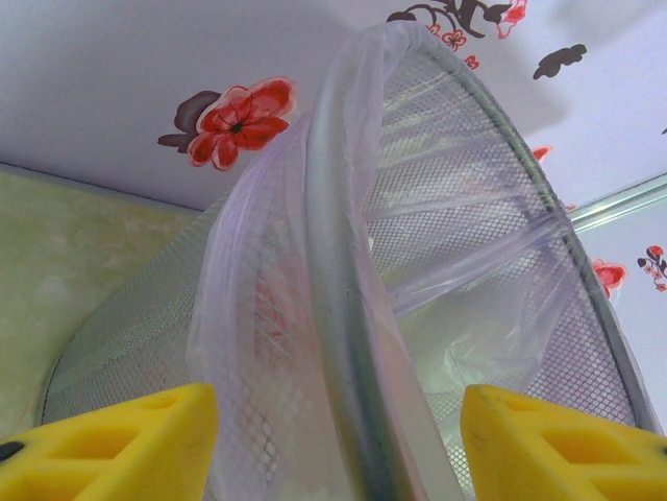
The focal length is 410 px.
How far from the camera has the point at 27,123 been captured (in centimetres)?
28.2

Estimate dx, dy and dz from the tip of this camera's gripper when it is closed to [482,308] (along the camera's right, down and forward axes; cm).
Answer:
(9.8, 0.9, 17.9)

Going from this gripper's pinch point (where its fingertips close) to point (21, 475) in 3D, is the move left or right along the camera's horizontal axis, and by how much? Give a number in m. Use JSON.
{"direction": "left", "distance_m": 0.045}

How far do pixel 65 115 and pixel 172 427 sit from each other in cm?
29.4

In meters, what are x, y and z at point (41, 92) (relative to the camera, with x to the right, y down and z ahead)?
(-0.190, -0.102, 0.263)

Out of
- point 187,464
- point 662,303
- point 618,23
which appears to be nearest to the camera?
point 187,464

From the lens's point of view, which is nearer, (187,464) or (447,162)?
(187,464)

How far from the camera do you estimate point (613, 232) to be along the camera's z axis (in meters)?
0.673

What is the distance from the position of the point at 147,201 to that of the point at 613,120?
49.9cm

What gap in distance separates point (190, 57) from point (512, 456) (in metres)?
0.283

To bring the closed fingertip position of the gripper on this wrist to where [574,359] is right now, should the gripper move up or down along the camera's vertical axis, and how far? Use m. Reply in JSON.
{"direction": "down", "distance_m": 0.037}

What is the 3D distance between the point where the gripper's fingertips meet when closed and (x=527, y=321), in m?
0.213

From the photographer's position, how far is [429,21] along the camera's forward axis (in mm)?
280

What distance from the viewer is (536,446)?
63mm

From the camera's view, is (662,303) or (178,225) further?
(662,303)

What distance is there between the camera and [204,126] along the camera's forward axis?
1.068 ft

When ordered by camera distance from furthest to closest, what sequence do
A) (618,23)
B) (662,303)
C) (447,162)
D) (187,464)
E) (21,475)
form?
(662,303) → (618,23) → (447,162) → (187,464) → (21,475)

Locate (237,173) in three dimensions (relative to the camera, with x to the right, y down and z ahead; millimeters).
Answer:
(-92, -73, 390)

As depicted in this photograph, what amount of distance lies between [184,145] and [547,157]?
0.418 metres

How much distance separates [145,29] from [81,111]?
3.32 inches

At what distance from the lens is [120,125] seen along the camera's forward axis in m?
0.303

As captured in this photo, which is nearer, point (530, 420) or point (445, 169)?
point (530, 420)

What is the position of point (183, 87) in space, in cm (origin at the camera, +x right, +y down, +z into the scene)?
(-10.5, -11.4, 28.5)

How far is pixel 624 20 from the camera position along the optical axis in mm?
319

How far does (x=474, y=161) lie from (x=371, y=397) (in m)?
0.209

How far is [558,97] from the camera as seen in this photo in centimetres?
39.2

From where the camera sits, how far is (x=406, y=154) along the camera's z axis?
24.2 cm
